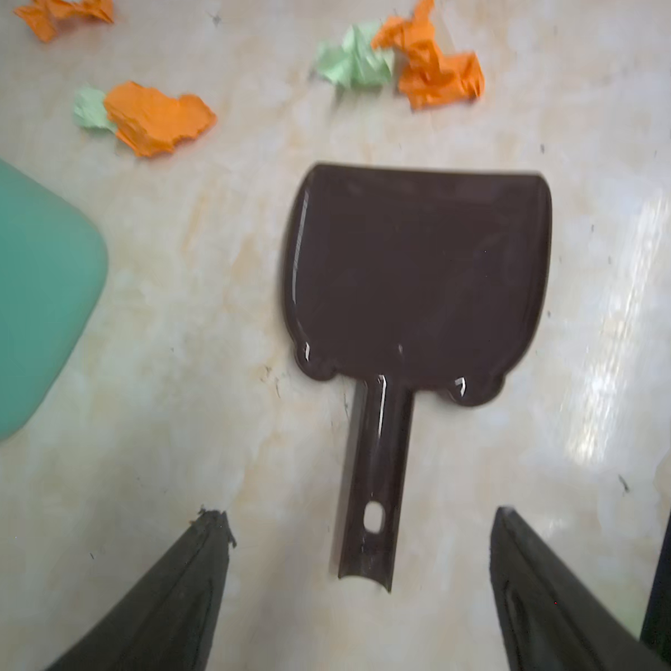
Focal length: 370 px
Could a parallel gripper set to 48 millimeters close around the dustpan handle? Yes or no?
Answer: yes
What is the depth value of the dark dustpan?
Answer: 248 millimeters
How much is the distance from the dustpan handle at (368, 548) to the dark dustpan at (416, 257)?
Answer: 170 millimeters
